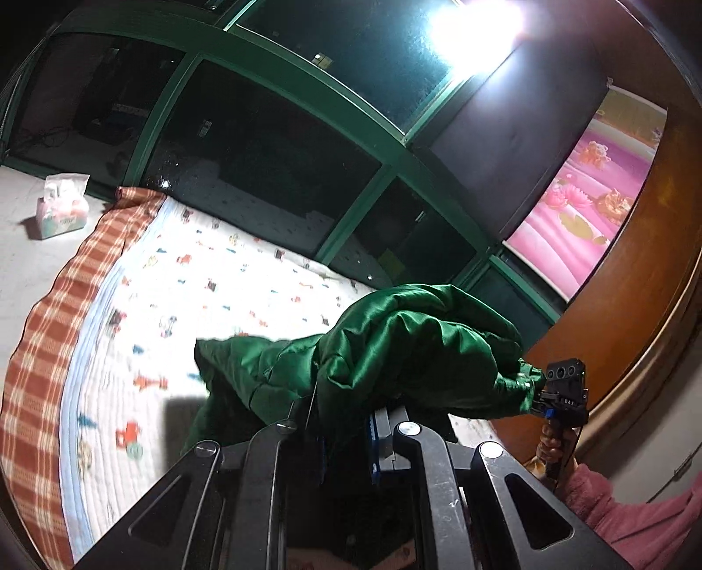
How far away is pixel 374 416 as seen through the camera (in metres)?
0.087

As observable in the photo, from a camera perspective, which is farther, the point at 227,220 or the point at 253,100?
the point at 227,220

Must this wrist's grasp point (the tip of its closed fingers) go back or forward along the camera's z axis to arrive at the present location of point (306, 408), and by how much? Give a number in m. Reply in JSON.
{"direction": "back", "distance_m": 0.043}

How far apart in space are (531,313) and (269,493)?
115.4 centimetres

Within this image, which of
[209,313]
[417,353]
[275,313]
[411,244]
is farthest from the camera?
[411,244]

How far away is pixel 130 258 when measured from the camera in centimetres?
37.3

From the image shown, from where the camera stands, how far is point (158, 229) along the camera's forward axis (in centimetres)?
47.5

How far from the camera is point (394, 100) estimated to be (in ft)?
1.983

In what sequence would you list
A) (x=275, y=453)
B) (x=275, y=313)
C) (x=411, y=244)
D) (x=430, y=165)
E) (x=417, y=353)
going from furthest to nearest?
1. (x=411, y=244)
2. (x=430, y=165)
3. (x=275, y=313)
4. (x=417, y=353)
5. (x=275, y=453)

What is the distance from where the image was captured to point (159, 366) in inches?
11.32

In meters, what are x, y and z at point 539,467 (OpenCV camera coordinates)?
(0.322, 0.284, 0.315)

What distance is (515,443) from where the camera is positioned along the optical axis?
0.681 meters

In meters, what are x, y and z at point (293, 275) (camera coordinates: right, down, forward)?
(-0.159, -0.074, 0.734)

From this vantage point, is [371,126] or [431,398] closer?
[431,398]

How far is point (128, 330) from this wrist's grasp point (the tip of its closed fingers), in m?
0.348

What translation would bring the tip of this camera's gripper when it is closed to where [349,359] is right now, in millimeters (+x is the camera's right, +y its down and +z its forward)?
(-1, -15, -41)

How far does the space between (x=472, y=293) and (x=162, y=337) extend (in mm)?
1204

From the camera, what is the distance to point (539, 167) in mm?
819

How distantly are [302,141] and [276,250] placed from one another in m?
0.316

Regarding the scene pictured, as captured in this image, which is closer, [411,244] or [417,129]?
[417,129]

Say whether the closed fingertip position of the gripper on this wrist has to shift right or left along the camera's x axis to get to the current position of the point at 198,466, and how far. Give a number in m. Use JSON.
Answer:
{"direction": "left", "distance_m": 0.041}

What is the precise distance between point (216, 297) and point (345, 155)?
1.585 ft

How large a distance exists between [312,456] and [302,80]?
68.8 centimetres

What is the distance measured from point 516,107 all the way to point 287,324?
3.306 feet

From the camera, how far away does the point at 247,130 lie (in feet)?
1.693

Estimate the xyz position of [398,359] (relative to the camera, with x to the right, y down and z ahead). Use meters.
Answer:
(0.017, 0.020, 0.094)

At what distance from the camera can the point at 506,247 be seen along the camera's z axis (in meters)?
1.047
